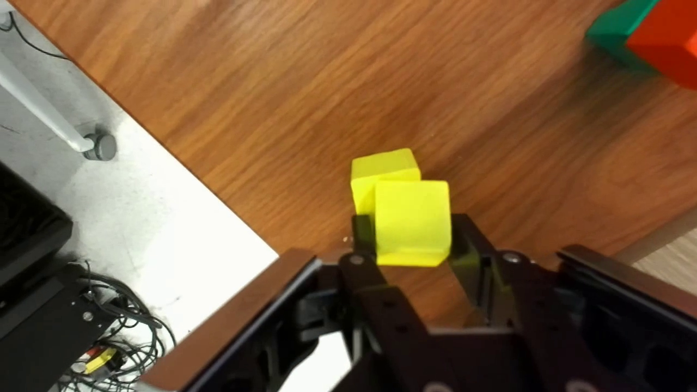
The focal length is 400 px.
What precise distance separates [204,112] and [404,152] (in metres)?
0.099

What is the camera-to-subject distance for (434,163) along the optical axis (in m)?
0.198

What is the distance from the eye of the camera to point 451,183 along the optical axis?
7.94 inches

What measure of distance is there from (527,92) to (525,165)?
0.115ft

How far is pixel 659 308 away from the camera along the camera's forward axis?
106mm

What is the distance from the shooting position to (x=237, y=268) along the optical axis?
114.7cm

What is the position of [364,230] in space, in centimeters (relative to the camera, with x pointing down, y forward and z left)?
(1.4, 16.4, -0.6)

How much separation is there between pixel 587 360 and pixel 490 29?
0.467ft

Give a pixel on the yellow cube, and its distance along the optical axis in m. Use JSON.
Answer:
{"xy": [381, 165], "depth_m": 0.181}

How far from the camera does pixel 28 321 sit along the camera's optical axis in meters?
0.970

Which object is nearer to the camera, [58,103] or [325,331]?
[325,331]

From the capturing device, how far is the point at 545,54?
17.5cm

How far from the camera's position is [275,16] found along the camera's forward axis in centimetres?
17.5

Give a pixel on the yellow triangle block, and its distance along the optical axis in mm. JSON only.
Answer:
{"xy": [413, 220], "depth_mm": 161}

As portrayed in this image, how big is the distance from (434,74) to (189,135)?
122 millimetres

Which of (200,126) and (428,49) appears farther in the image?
(200,126)

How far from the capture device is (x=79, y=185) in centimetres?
106.1

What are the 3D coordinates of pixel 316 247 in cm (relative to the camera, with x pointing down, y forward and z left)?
(1.7, 13.7, 1.1)

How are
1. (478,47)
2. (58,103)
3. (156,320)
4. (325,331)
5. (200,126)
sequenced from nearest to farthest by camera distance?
(325,331)
(478,47)
(200,126)
(58,103)
(156,320)
